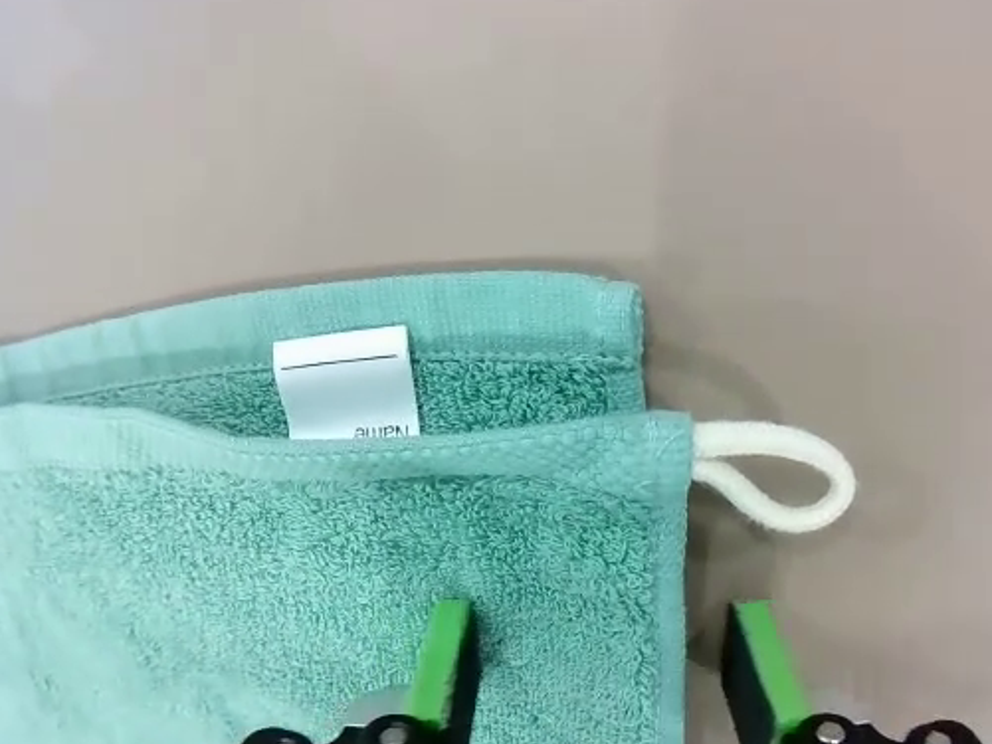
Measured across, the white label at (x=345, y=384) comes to 2.2 centimetres.
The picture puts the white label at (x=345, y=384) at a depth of 14.0 centimetres.
